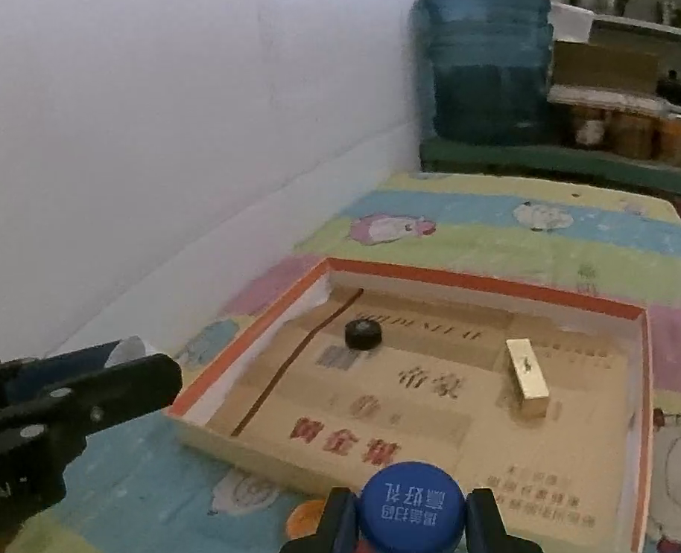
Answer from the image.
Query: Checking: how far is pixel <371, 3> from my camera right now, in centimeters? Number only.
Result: 70.3
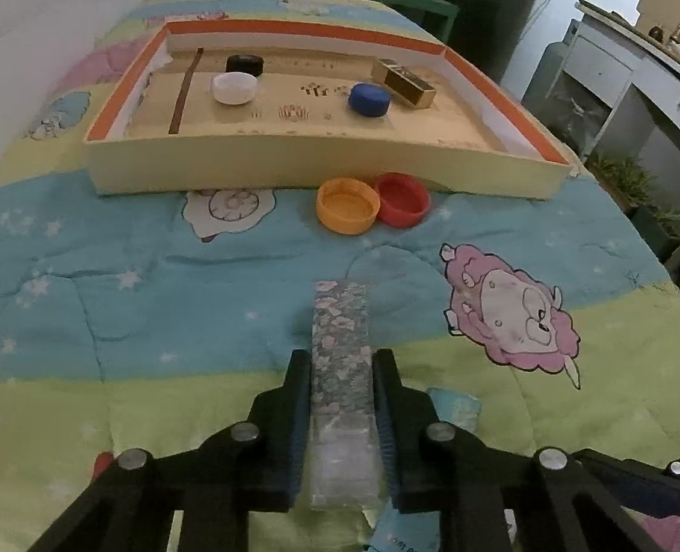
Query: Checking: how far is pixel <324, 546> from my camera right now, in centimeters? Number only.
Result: 9.3
